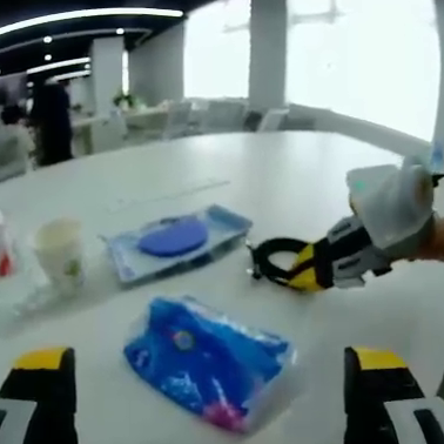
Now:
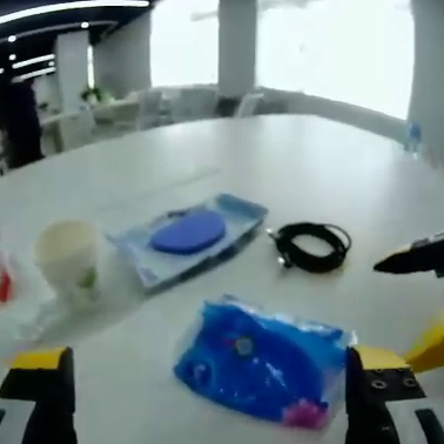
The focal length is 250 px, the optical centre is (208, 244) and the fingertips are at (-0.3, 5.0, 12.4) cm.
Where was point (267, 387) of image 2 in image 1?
[201, 383]
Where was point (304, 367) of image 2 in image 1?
[234, 370]
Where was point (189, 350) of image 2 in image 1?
[138, 338]
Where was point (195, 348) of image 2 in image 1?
[144, 336]
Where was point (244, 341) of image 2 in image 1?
[185, 337]
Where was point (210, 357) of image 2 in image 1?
[153, 346]
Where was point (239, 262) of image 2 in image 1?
[213, 269]
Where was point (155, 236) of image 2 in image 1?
[144, 239]
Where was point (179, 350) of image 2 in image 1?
[128, 336]
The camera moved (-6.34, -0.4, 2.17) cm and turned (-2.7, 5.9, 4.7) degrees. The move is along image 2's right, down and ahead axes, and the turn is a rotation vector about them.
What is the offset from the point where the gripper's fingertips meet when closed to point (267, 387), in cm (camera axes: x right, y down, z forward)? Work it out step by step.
Match in image 1: (201, 383)
Lens distortion: too large to triangulate
Depth: about 16.3 cm
Right of the camera: about 4.4 cm
Down from the camera: about 10.7 cm
Offset = (right, down, depth) - fingertips = (4.4, 10.7, 16.3) - (-0.3, 5.0, 12.4) = (4.7, 5.7, 3.9) cm
Would closing now pinch that exact spot? no
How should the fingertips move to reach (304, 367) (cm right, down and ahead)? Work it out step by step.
Match in image 1: (234, 370)
Lens distortion: too large to triangulate
Depth: about 16.1 cm
Right of the camera: about 7.2 cm
Down from the camera: about 9.2 cm
Offset = (right, down, depth) - fingertips = (7.2, 9.2, 16.1) - (-0.3, 5.0, 12.4) = (7.5, 4.2, 3.7) cm
Would closing now pinch that exact spot? no
